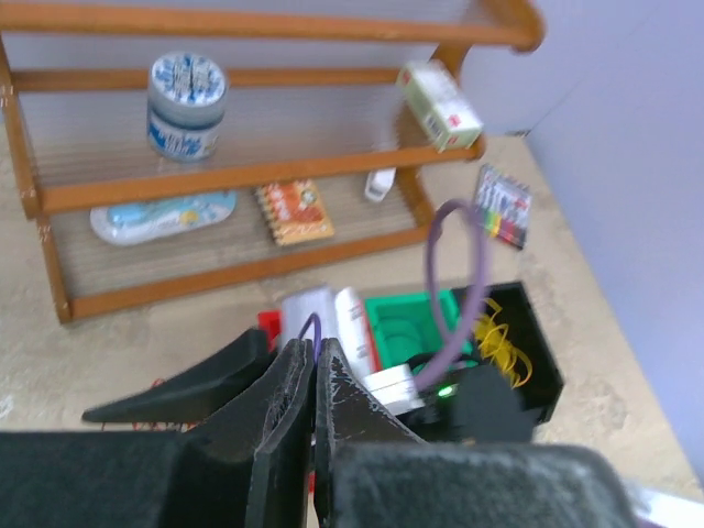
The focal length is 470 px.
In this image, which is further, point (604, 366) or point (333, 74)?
point (604, 366)

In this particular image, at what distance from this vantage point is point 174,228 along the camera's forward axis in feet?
1.781

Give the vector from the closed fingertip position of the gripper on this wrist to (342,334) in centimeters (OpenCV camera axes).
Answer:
(0.7, 0.5, 5.8)

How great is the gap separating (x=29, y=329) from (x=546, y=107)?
34.56 inches

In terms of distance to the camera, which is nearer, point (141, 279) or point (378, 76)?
point (141, 279)

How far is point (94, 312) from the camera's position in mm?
468

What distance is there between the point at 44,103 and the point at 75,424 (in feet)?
0.978

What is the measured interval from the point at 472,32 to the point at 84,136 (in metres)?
0.374

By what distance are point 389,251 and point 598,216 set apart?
1.377 feet

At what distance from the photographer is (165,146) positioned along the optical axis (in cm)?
41.3

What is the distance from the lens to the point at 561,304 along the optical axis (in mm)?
764

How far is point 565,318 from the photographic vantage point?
2.469ft

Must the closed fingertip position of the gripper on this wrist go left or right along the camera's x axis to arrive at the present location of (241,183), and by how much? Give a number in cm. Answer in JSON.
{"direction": "left", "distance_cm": 9.3}

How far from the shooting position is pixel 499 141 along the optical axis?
0.897 metres

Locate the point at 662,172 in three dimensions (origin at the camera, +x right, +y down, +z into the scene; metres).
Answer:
(0.483, -0.143, 0.740)

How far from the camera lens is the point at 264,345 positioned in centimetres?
25.3

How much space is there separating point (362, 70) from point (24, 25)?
38.1 cm

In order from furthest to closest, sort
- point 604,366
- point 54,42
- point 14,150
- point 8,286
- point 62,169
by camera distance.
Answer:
point 604,366
point 8,286
point 54,42
point 62,169
point 14,150

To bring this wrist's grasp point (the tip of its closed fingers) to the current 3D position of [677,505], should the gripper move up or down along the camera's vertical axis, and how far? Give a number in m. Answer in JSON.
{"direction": "down", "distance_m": 0.112}

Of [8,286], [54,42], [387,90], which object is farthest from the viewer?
[387,90]

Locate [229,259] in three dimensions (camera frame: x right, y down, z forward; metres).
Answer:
(-0.150, -0.006, 0.575)

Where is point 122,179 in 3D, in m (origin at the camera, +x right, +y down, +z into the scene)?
(-0.202, -0.074, 0.410)

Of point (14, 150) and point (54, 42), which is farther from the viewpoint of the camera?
point (54, 42)

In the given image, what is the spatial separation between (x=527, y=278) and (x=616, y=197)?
22.3 centimetres

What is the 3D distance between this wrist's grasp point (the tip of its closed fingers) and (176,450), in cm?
11.6

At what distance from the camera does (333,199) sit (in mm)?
677

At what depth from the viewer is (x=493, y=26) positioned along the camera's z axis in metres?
0.479
